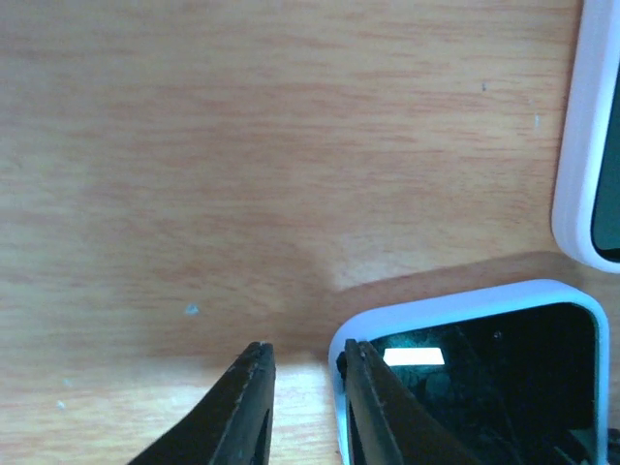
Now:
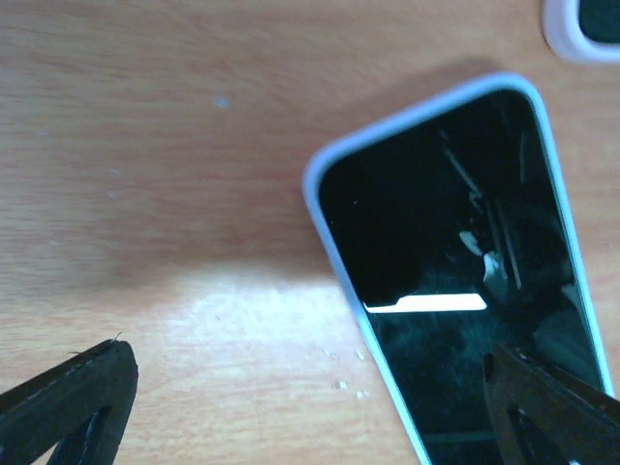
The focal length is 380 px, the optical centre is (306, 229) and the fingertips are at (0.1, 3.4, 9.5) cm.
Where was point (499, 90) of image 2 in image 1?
[564, 302]
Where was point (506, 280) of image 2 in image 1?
out of view
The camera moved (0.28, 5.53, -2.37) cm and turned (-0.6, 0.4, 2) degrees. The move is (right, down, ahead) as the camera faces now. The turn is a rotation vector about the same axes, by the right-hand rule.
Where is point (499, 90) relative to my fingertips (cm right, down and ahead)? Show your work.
Same point in image 1: (564, 302)
Lens distortion: small
Without the rotation = (564, 302) rotated by (0.6, -0.4, -2) degrees = (562, 289)
Disparity in y = 289 − 90 = 199 px
Pixels from centre = 289 − 229 = 60 px
Depth = (focal length × move down − pixels from centre × move ahead) / disparity = (380 × 5.53 − 60 × (-2.37)) / 199 = (2101.4 − (-142.2)) / 199 = 2243.6 / 199 = 11.3 cm
Right of the camera = (x − centre x) × depth / focal length = (499 − 306) × 11.3 / 380 = 5.7 cm
Down from the camera = (y − centre y) × depth / focal length = (90 − 229) × 11.3 / 380 = -4.1 cm
From the fingertips = (right, down, depth) − fingertips = (5.7, -4.1, 11.3) − (0.1, 3.4, 9.5) = (5.6, -7.5, 1.8) cm
Between the fingers? no
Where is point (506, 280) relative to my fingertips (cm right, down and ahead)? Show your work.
Same point in image 1: out of view, so can't triangulate
Depth by eye ≈ 13.0 cm
Right of the camera = (x − centre x) × depth / focal length = (506 − 306) × 13.0 / 380 = 6.8 cm
Down from the camera = (y − centre y) × depth / focal length = (280 − 229) × 13.0 / 380 = 1.7 cm
From the fingertips = (right, down, depth) − fingertips = (6.8, 1.7, 13.0) − (0.1, 3.4, 9.5) = (6.7, -1.7, 3.5) cm
Between the fingers? no
